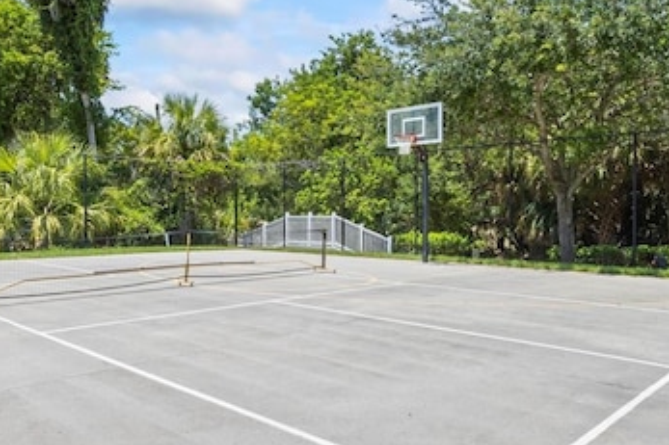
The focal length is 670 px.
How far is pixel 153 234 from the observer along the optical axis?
23471 mm

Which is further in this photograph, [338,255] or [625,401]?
[338,255]

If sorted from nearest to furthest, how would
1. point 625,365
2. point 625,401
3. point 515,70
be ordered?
point 625,401 → point 625,365 → point 515,70

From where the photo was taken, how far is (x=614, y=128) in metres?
17.8

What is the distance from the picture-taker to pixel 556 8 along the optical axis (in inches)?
629

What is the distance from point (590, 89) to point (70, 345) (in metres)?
14.5

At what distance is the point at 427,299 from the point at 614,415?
232 inches

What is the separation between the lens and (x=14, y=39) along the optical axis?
26.0m

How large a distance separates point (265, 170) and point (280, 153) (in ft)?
11.4

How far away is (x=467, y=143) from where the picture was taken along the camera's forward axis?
67.5ft

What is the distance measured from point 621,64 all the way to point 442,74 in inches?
160

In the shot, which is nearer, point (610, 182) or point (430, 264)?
point (430, 264)

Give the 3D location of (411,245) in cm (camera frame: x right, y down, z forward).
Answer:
(247, 74, 2207)

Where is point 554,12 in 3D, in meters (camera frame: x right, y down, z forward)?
(5.08, -4.89, 15.96)

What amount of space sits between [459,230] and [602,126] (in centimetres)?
764

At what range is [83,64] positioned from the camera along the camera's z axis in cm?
2703

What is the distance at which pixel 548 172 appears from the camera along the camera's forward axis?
1843 cm

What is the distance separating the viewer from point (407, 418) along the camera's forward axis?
15.6 ft

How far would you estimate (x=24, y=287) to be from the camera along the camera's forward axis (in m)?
11.7

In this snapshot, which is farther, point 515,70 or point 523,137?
point 523,137

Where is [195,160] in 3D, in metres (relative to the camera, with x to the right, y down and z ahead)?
(-5.36, -2.39, 25.57)

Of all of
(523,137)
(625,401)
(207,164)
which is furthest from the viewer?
(207,164)

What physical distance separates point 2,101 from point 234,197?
10.1 metres
